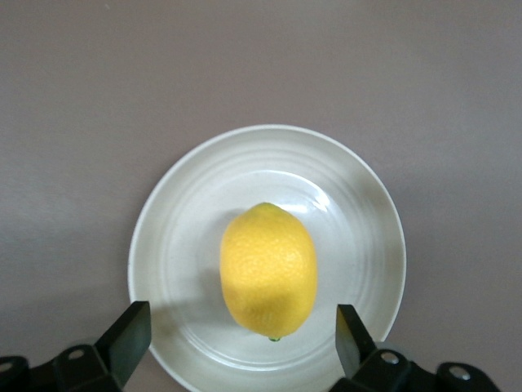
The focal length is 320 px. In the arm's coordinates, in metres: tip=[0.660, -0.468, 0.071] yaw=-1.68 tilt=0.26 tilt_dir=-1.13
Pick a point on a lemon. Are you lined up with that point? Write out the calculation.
Lemon: pixel (269, 263)
Where the gripper would land: (238, 308)
Gap right in the picture ≈ 0.016 m
Gap up in the picture ≈ 0.027 m
Picture right, in the arm's axes = (cos(yaw), sin(yaw)) = (cos(-1.68), sin(-1.68)) = (-0.109, -0.994)
Picture up, in the arm's axes = (-sin(yaw), cos(yaw)) = (0.994, -0.109)
Move = gap right * picture right + gap up * picture up = 0.016 * (-0.109, -0.994) + 0.027 * (0.994, -0.109) = (0.025, -0.019) m
Target = tip + move = (0.660, -0.468) + (0.025, -0.019) = (0.685, -0.487) m
Distance to move = sqrt(0.025^2 + (-0.019)^2) = 0.031 m
Lined up (within 0.02 m)? 0.031 >= 0.02, so no
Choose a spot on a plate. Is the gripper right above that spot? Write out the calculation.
Plate: pixel (294, 167)
Where the gripper would land: (238, 308)
Gap right in the picture ≈ 0.050 m
Gap up in the picture ≈ 0.089 m
Picture right, in the arm's axes = (cos(yaw), sin(yaw)) = (cos(-1.68), sin(-1.68)) = (-0.109, -0.994)
Picture up, in the arm's axes = (-sin(yaw), cos(yaw)) = (0.994, -0.109)
Move = gap right * picture right + gap up * picture up = 0.050 * (-0.109, -0.994) + 0.089 * (0.994, -0.109) = (0.083, -0.059) m
Target = tip + move = (0.660, -0.468) + (0.083, -0.059) = (0.743, -0.527) m
Distance to move = sqrt(0.083^2 + (-0.059)^2) = 0.102 m
Lined up (within 0.02 m)? 0.102 >= 0.02, so no
